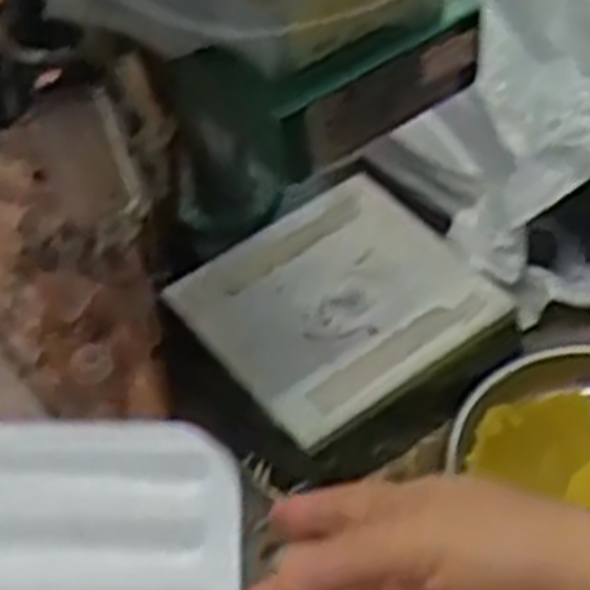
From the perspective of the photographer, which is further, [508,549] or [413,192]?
[413,192]

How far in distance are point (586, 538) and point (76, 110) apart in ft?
0.83

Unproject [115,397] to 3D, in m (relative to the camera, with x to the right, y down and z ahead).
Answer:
(-0.083, 0.048, 0.569)

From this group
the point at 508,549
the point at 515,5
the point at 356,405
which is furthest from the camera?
the point at 515,5

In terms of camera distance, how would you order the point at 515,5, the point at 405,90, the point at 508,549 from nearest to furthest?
1. the point at 508,549
2. the point at 405,90
3. the point at 515,5

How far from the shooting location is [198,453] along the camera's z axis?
475 millimetres

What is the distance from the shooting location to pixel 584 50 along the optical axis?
60.0 centimetres

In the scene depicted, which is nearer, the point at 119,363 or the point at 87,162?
the point at 87,162

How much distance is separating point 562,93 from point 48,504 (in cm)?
31.9

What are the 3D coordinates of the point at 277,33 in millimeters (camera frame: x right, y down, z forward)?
(-6, -87, 406)

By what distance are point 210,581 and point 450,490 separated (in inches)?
4.03

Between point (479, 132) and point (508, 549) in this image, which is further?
point (479, 132)

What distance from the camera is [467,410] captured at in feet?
1.84

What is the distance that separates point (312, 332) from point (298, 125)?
16.1cm

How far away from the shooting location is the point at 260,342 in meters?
0.55

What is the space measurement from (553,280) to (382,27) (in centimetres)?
21.4

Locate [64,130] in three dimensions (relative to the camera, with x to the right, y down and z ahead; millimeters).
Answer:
(-90, -64, 483)

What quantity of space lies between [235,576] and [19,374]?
16.5cm

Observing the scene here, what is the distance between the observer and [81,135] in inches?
19.08

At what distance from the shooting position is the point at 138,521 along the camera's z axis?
1.519ft

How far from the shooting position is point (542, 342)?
23.17 inches

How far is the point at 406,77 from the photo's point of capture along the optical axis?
0.44 metres

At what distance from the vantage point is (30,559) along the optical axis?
17.91 inches
